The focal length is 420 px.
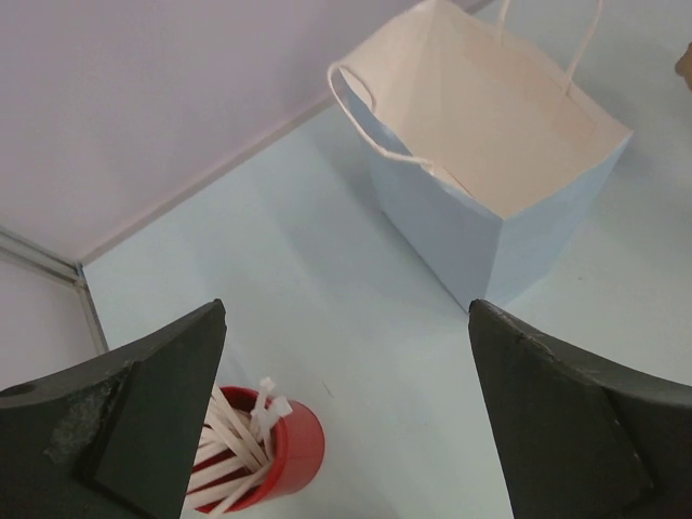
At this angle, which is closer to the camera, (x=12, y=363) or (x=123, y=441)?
(x=123, y=441)

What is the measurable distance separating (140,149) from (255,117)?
0.588 feet

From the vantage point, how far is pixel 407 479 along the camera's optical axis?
1.513 feet

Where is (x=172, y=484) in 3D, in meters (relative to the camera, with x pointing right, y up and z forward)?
(-0.045, -0.056, 0.106)

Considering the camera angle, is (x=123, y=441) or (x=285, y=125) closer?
(x=123, y=441)

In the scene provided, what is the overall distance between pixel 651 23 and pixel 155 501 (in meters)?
0.847

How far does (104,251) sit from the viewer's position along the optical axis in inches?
26.40

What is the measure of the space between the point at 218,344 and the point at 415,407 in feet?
1.279

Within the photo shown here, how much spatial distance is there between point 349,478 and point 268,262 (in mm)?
298

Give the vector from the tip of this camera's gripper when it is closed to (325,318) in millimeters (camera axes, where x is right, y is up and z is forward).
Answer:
(-29, -55, 403)

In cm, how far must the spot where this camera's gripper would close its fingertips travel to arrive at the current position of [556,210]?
21.6

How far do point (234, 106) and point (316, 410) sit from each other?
0.450 meters

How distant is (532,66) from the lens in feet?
1.087

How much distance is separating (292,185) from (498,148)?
318 mm

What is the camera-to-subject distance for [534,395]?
0.321 ft

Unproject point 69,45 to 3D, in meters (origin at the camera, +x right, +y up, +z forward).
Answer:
(-0.311, 0.240, 0.464)

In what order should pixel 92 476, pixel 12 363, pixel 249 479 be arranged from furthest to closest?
pixel 12 363 > pixel 249 479 > pixel 92 476

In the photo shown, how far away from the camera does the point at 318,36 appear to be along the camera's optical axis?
2.037ft

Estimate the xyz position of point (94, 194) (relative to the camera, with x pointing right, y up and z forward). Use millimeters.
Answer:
(-372, 100, 611)

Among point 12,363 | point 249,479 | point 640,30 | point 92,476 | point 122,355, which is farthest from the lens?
point 640,30

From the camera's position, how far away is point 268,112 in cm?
67.4

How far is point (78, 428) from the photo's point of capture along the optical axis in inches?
2.76

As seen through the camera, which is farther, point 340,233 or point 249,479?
point 340,233

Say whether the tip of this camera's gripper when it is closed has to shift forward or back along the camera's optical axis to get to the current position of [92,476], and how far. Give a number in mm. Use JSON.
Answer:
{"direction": "back", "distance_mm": 76}

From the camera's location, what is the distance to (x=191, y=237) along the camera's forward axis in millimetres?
645

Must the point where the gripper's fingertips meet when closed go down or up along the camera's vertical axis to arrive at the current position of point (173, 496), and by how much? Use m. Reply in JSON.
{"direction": "down", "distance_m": 0.042}

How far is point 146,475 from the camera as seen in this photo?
9.4 centimetres
